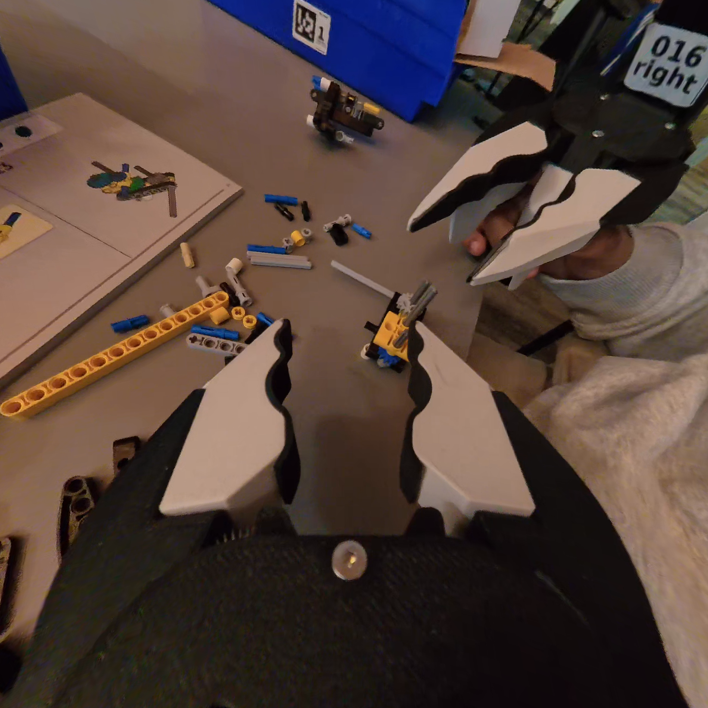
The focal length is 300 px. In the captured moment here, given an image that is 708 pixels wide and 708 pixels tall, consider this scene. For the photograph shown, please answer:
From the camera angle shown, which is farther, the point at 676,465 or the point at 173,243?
the point at 173,243

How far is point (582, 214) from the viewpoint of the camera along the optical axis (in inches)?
5.62

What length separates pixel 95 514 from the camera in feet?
0.197

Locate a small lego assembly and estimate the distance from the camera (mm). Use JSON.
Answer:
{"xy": [394, 332], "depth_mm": 167}

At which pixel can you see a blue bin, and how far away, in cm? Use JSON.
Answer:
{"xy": [384, 47], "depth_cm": 29.8}

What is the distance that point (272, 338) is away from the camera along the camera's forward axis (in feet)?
0.382

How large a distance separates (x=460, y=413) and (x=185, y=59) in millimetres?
382

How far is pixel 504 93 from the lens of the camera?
73.75 inches

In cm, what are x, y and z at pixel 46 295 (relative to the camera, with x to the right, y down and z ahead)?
(-15.1, -2.8, 14.8)

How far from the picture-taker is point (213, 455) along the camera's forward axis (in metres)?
0.072

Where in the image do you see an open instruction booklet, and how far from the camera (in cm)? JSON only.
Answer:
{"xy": [93, 214], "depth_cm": 17.5}

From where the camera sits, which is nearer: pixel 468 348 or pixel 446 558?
pixel 446 558

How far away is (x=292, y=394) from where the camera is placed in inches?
6.58

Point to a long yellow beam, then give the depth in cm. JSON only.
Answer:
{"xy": [112, 357], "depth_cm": 14.2}

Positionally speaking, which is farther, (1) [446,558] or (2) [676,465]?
(2) [676,465]

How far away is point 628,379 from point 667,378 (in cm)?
2.2

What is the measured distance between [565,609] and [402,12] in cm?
41.4

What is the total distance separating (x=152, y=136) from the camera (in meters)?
0.215

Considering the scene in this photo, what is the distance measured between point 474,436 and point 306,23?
1.422ft

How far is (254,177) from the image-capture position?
233mm

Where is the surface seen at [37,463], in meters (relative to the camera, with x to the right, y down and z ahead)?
(-0.129, 0.045, 0.123)
